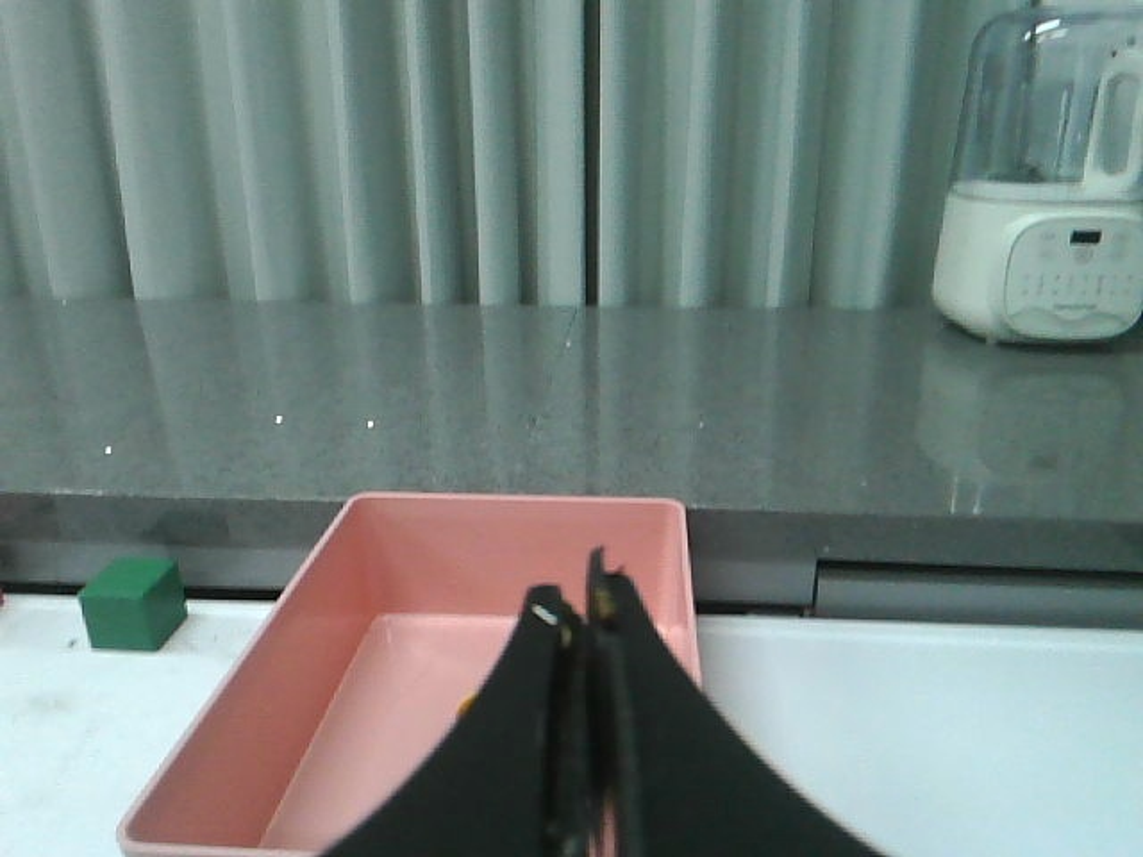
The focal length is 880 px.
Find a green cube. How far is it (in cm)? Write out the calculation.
Pixel: (133, 602)
Endpoints: (133, 559), (133, 648)
Apparent size = 648 - 559 = 89 px
Physical size ≈ 6.4 cm
Distance = focal length · physical size / apparent size = 880 · 6.4 / 89 = 63.3 cm
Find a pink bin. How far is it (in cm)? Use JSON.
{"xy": [390, 625], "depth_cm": 65.0}
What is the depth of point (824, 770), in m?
0.517
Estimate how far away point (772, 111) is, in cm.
113.8
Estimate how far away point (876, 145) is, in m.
1.139
